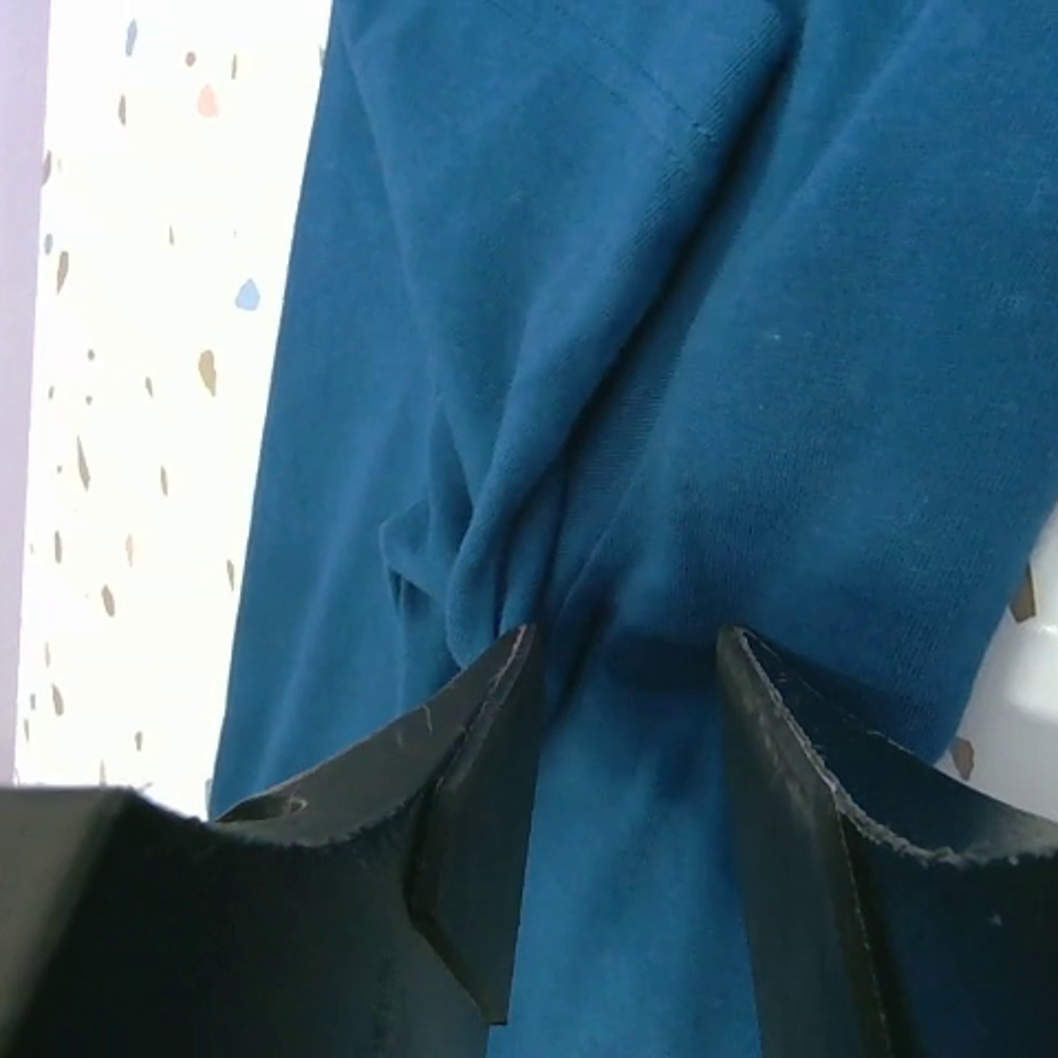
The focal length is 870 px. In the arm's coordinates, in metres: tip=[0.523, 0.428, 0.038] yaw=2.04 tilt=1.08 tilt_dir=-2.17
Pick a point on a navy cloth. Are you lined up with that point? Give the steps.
Navy cloth: at (704, 314)
Going straight down, the gripper lands at: (654, 643)
Offset right in the picture ≈ 0.012 m
Offset up in the picture ≈ 0.057 m
Picture right, in the arm's axes = (cos(yaw), sin(yaw)) = (cos(2.04), sin(2.04)) = (-0.452, 0.892)
Picture up, in the arm's axes = (-sin(yaw), cos(yaw)) = (-0.892, -0.452)
Move = offset right * picture right + offset up * picture up = 0.012 * (-0.452, 0.892) + 0.057 * (-0.892, -0.452) = (-0.056, -0.015) m
Target = tip + move = (0.523, 0.428) + (-0.056, -0.015) = (0.467, 0.413) m
Length of the move = sqrt((-0.056)^2 + (-0.015)^2) = 0.058 m
Lined up (within 0.02 m)? 0.058 >= 0.02, so no
